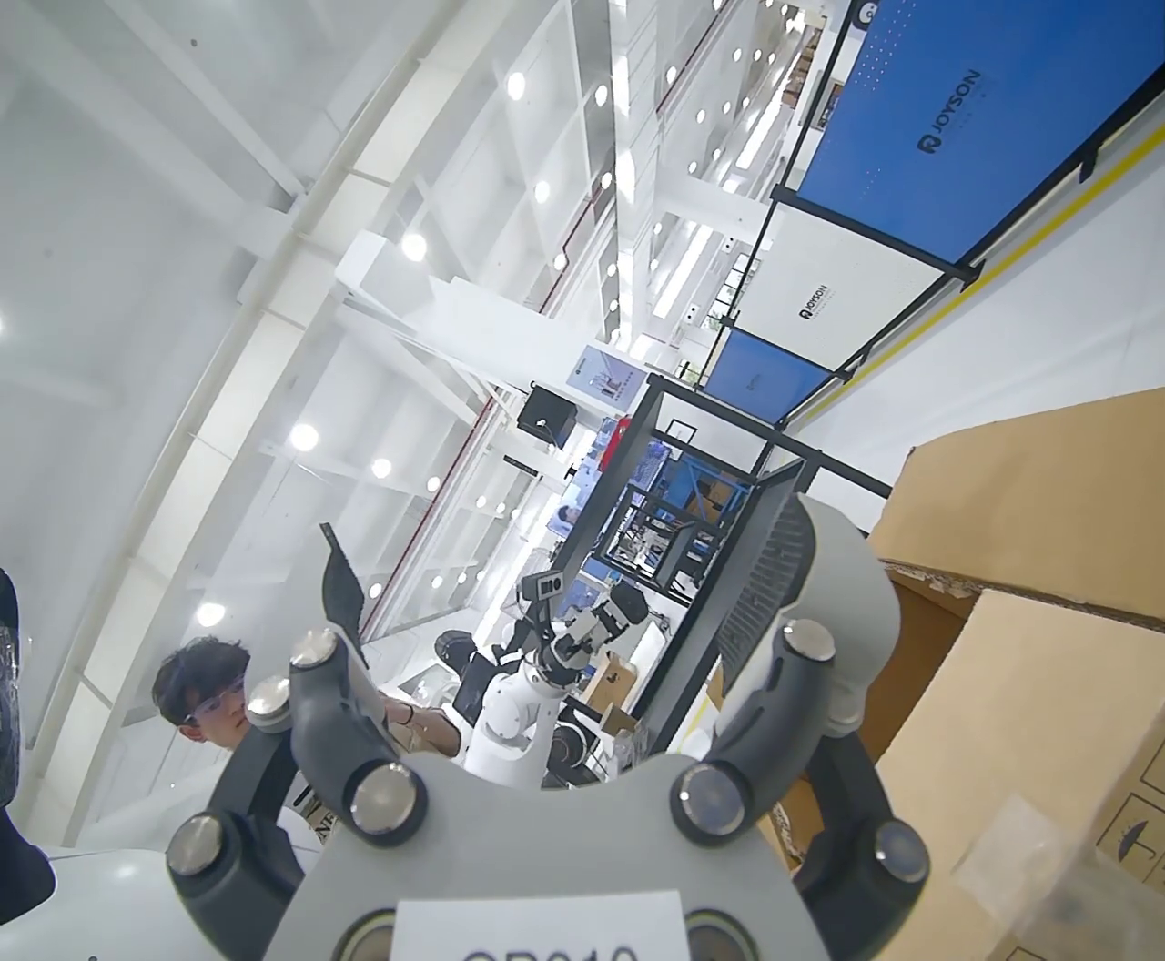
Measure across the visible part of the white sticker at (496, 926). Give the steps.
True size ≈ 3.2 cm
Opposite edges: (395, 926), (684, 926)
Apparent size = 684 - 395 = 289 px
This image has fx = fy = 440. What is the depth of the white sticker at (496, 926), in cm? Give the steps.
Distance = focal length * true size / apparent size = 440 * 3.2 / 289 = 4.9 cm
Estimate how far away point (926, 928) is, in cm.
18.1
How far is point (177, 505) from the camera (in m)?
2.833
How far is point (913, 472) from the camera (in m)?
0.395
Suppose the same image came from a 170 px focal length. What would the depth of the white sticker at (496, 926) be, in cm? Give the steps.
Distance = focal length * true size / apparent size = 170 * 3.2 / 289 = 1.9 cm
